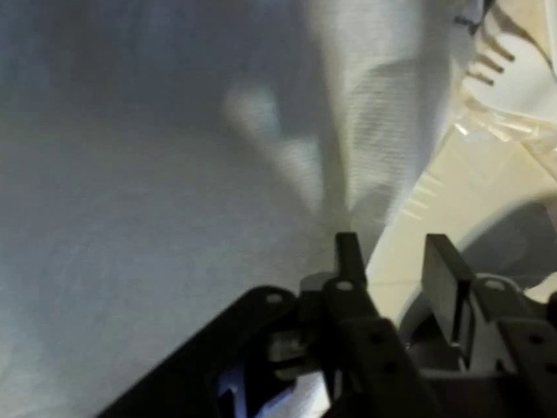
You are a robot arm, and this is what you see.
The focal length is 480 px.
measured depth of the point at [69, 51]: 12.9 cm
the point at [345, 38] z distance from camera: 15.0 cm
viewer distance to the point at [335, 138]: 16.9 cm
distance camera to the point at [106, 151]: 15.3 cm
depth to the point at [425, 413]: 7.3 cm
